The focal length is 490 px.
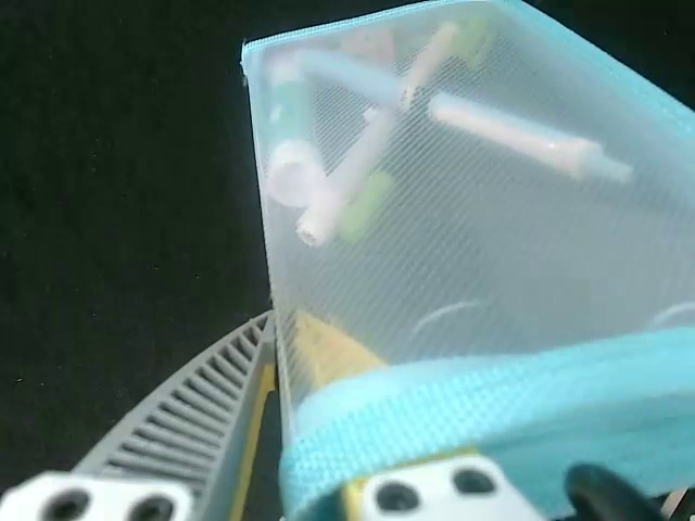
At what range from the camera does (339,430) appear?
0.077 meters

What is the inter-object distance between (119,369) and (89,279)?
56mm

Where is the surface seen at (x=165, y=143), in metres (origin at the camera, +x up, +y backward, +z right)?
(0.062, -0.277, -0.095)

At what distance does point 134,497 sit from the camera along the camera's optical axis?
0.208 ft

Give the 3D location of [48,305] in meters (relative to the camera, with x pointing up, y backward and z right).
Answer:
(-0.030, -0.287, -0.166)

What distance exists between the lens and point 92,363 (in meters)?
0.292

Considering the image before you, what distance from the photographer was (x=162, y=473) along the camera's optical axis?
0.073 m

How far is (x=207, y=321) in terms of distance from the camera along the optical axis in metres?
0.288

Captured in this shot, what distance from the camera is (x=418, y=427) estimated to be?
0.246ft

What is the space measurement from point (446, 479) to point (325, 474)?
0.055 feet

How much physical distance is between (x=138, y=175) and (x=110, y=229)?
0.035 metres

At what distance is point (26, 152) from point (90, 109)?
0.045m

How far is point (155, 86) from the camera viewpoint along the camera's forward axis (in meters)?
0.275

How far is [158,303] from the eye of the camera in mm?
285

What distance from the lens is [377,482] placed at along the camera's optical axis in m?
0.066

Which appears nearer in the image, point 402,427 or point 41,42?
point 402,427

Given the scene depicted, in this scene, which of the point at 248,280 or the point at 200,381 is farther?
the point at 248,280

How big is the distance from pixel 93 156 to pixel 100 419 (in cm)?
15.5

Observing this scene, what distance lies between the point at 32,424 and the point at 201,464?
284 mm

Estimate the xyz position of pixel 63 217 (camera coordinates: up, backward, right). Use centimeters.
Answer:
(2.1, -28.2, -15.4)
